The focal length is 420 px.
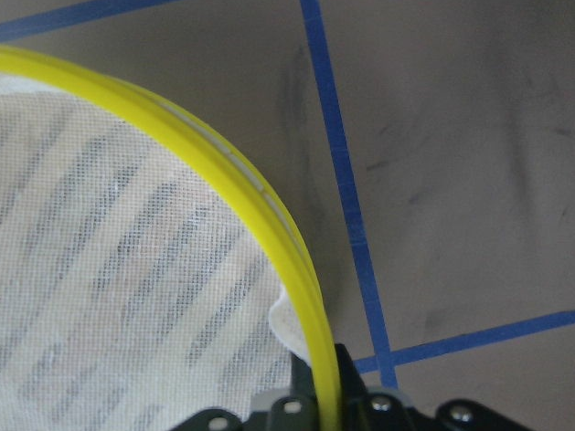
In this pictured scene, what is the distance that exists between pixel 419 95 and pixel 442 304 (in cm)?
12.6

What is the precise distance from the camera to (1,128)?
0.141 m

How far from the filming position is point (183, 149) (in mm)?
110

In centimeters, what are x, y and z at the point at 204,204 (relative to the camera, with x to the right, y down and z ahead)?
(-2.8, -0.4, 14.5)

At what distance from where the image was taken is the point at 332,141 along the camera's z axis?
0.789 feet

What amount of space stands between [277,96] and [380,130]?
62mm

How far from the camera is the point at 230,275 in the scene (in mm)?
147

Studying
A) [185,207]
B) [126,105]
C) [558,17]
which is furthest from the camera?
[558,17]

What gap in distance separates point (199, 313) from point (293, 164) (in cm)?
11.7

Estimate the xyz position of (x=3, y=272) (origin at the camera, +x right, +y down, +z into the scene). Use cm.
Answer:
(-10.0, 2.0, 14.9)

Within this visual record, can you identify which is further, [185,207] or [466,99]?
[466,99]

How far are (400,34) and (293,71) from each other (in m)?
0.063

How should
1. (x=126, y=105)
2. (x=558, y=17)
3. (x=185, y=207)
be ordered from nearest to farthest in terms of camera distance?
(x=126, y=105)
(x=185, y=207)
(x=558, y=17)

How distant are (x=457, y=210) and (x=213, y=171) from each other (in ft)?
0.600

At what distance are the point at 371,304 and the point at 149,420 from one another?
145 mm

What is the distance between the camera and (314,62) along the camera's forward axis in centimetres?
23.4

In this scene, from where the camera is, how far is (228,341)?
14.9 cm

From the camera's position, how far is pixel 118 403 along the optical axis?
0.504 feet

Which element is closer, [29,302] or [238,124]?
[29,302]

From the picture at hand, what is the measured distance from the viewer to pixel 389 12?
23.0 cm

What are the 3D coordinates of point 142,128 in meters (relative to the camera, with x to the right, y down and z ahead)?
(-0.038, -0.023, 0.110)

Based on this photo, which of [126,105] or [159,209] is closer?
[126,105]

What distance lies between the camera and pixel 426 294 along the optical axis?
256 millimetres
